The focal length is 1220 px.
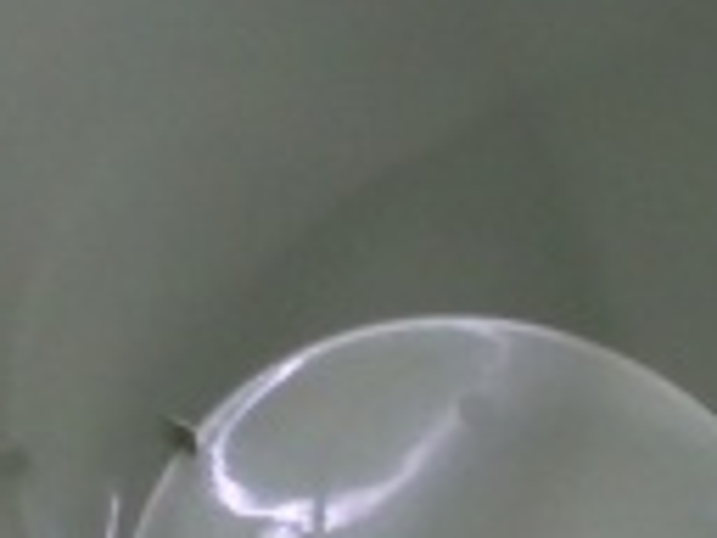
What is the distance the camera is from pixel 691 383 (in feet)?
0.739

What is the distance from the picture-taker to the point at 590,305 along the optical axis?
0.227m

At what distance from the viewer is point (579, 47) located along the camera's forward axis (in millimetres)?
215

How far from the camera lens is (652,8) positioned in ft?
0.692

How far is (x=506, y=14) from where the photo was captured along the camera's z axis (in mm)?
211

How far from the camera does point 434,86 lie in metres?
0.213

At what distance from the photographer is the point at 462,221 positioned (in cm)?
22.3

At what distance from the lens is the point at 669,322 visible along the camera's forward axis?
22.5 cm

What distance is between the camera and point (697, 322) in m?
0.224
